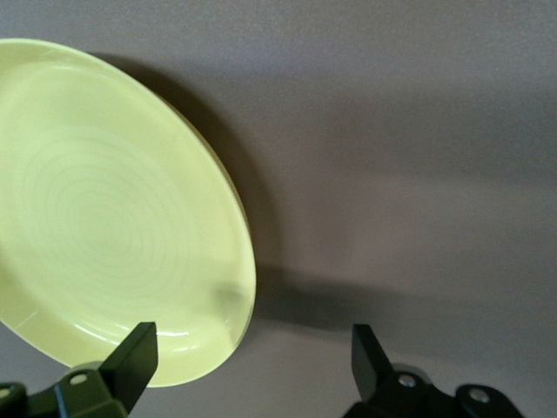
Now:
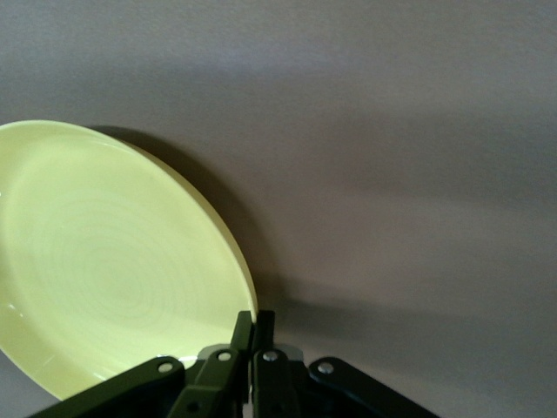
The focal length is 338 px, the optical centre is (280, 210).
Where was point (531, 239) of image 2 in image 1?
[469, 192]
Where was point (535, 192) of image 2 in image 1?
[468, 147]
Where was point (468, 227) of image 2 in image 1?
[411, 186]
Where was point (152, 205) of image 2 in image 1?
[113, 185]
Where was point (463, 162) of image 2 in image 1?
[399, 121]
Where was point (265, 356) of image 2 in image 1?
on the gripper
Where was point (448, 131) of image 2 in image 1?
[382, 92]
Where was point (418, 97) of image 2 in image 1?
[350, 60]
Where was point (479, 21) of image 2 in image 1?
out of view
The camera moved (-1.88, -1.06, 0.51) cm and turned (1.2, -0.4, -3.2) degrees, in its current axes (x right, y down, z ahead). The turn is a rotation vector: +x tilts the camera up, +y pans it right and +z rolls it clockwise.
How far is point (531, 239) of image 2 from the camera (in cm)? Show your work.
Match in image 1: (469, 192)
Lens distortion: small
Without the rotation = (469, 192) rotated by (-1.2, 0.4, 3.2) degrees = (473, 210)
Disparity in x = 473 - 531 = -58 px
Pixels from centre = 473 - 280 = 193 px
Depth = (focal length * move right - pixels from centre * move ahead) / disparity = (338 * (-1.88) - 193 * 0.51) / (-58) = (-635.44 - 98.43) / (-58) = -733.87 / (-58) = 12.7 cm
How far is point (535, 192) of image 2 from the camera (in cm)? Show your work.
Match in image 1: (468, 147)
Lens distortion: small
Without the rotation = (468, 147) rotated by (-1.2, 0.4, 3.2) degrees = (473, 165)
Disparity in x = 473 - 535 = -62 px
Pixels from centre = 473 - 280 = 193 px
Depth = (focal length * move right - pixels from centre * move ahead) / disparity = (338 * (-1.88) - 193 * 0.51) / (-62) = (-635.44 - 98.43) / (-62) = -733.87 / (-62) = 11.8 cm
